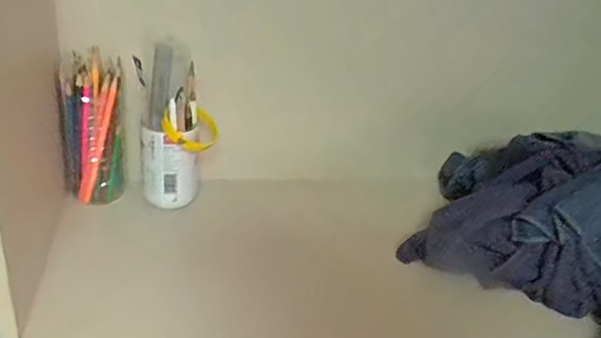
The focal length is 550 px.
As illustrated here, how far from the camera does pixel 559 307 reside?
55.7 centimetres

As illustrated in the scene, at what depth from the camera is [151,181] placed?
2.104 feet

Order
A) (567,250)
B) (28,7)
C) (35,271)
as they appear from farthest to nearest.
1. (35,271)
2. (28,7)
3. (567,250)

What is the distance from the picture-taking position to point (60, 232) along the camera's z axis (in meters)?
0.69

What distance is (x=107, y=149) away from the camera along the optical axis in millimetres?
645

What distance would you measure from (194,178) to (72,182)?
0.15 meters

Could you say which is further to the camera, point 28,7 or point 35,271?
point 35,271

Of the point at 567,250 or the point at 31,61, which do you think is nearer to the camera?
the point at 567,250

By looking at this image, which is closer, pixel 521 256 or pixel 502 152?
pixel 521 256

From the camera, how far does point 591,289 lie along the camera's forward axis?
0.53 meters

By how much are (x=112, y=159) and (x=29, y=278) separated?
18.0cm

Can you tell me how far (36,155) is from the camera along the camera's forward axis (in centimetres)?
65.3

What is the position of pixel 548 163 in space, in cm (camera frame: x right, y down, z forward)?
(26.9, -0.6, 59.9)

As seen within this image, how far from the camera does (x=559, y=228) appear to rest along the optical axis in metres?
0.55

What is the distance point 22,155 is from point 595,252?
627 millimetres

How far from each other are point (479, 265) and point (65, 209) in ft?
1.62

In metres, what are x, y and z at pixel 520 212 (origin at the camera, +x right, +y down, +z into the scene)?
(0.227, 0.045, 0.572)

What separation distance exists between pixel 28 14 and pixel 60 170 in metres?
0.18

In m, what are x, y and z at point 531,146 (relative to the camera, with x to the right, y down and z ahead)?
(0.276, -0.027, 0.661)

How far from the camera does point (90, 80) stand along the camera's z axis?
0.60 metres

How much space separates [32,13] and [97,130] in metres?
0.14

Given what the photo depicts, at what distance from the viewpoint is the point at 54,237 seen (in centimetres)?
68.3

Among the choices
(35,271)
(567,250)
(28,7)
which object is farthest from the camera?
(35,271)
